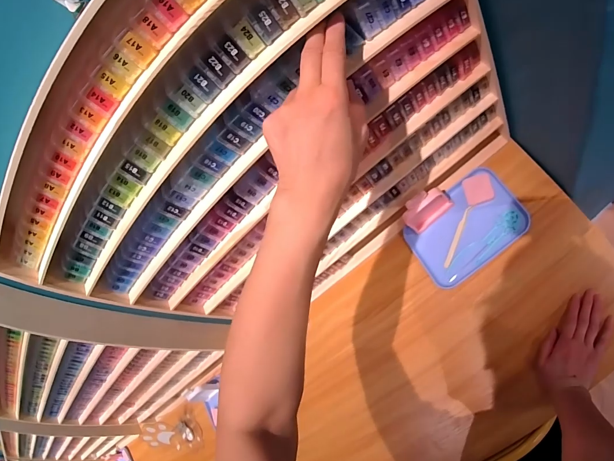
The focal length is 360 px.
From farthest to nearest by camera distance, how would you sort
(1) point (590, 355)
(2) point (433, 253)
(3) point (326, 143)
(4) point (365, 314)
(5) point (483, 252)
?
1. (4) point (365, 314)
2. (2) point (433, 253)
3. (5) point (483, 252)
4. (1) point (590, 355)
5. (3) point (326, 143)

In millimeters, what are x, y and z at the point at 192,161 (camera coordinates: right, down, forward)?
(-122, -66, 351)

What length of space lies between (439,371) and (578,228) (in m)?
0.338

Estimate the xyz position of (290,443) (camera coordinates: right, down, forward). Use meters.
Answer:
(-0.032, 0.202, 0.300)

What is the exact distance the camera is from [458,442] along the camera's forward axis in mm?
496

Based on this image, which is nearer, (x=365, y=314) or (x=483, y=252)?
(x=483, y=252)

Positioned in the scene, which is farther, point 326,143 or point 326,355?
point 326,355

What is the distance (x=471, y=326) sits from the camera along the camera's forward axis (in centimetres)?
52.7

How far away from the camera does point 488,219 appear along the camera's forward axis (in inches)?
21.38

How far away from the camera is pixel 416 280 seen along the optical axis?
60.7 centimetres

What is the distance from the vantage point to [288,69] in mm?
317

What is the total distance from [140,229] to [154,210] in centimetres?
3.2

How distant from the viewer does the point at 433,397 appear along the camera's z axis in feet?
1.770

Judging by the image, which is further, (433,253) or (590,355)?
(433,253)

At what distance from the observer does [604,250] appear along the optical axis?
1.379 ft

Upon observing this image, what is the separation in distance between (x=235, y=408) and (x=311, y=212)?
181 mm

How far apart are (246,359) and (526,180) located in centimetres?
51.9

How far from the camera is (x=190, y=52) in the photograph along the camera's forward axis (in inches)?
10.98

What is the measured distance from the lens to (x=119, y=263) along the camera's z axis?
424mm

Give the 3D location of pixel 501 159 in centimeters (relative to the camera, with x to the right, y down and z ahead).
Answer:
(33.6, -12.3, 54.7)

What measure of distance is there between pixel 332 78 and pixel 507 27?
22.8cm

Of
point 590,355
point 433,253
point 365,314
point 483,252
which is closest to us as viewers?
point 590,355

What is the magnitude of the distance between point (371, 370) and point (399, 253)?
0.228m
